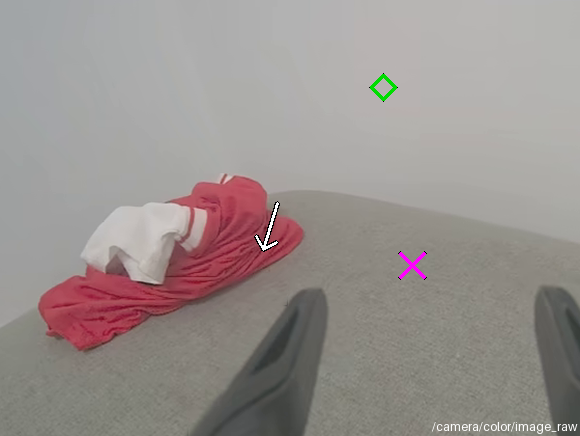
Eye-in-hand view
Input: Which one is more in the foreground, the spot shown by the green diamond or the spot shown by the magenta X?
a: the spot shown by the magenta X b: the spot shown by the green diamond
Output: a
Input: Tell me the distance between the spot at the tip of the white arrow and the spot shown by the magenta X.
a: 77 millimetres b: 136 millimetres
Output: b
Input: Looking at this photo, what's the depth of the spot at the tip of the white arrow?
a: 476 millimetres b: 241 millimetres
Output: a
